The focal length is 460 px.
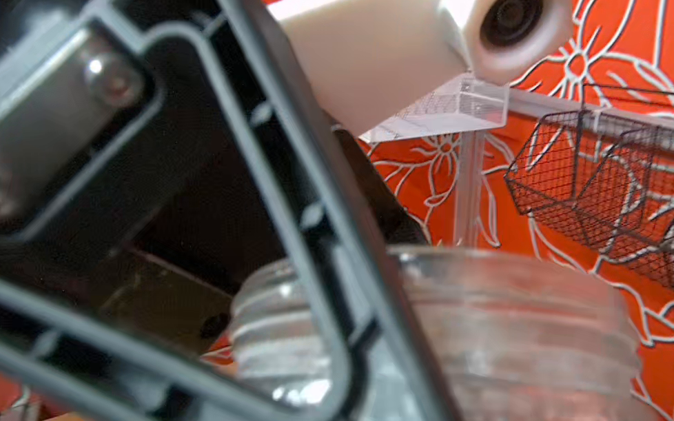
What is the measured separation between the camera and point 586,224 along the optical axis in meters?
0.658

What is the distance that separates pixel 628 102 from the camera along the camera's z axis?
0.563 meters

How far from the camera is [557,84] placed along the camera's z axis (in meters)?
0.679

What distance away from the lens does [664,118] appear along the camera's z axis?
511mm

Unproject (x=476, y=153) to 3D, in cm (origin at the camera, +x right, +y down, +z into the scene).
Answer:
(28.3, -10.8, 89.2)

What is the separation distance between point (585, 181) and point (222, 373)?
0.706 metres

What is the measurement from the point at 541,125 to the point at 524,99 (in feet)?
0.167

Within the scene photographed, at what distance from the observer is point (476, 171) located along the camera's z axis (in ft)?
2.962

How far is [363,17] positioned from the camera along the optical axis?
12.4 cm

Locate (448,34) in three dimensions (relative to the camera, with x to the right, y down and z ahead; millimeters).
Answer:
(33, -49, 132)

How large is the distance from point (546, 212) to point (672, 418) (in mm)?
334

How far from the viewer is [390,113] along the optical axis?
139 millimetres

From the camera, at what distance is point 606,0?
573mm

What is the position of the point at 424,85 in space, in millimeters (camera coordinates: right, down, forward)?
(27, -36, 139)

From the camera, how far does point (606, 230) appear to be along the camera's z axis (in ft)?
2.049
